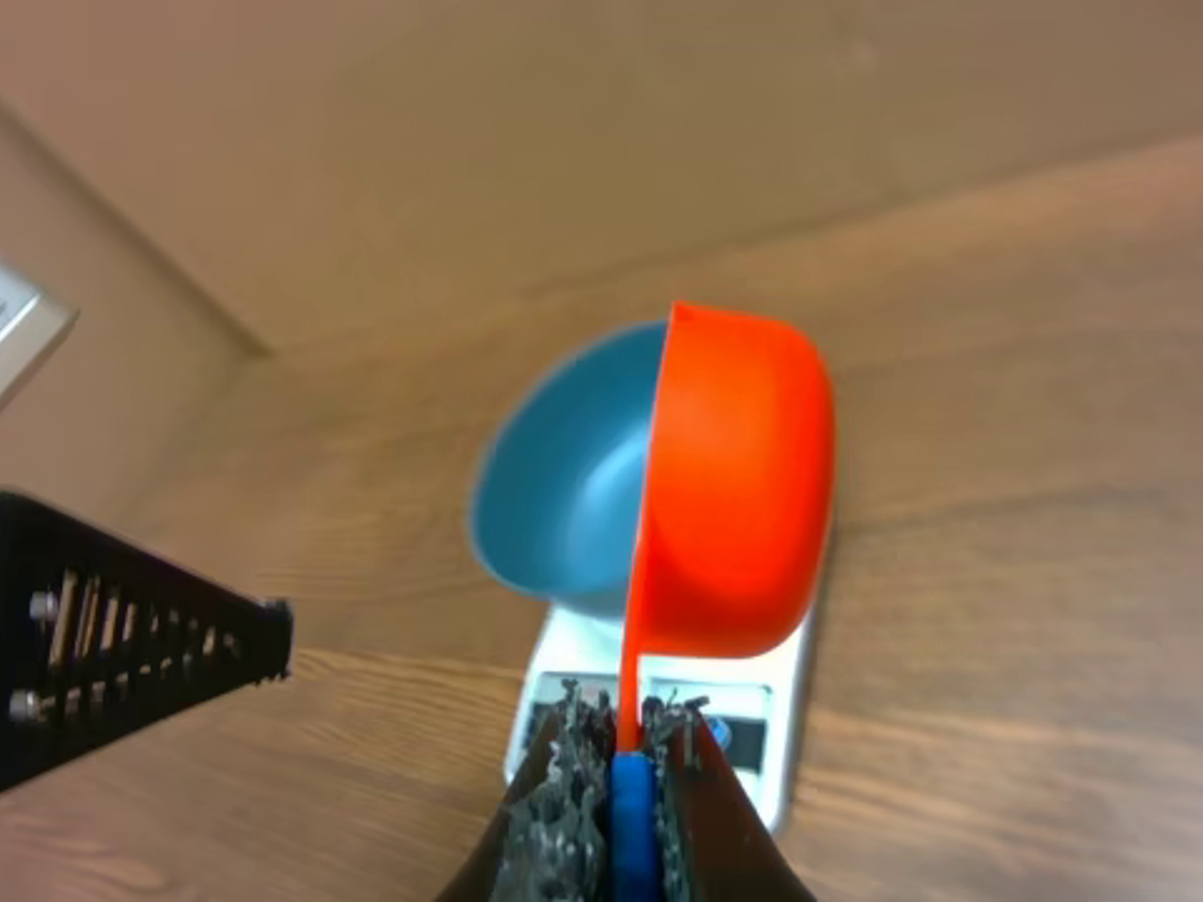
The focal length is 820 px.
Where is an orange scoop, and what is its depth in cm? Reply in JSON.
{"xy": [743, 414], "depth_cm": 10.8}
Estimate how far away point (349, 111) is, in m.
0.669
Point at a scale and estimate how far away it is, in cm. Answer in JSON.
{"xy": [753, 687], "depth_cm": 37.4}
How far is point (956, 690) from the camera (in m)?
0.349
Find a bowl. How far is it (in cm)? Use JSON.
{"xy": [552, 517], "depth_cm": 46.6}
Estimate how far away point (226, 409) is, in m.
0.985
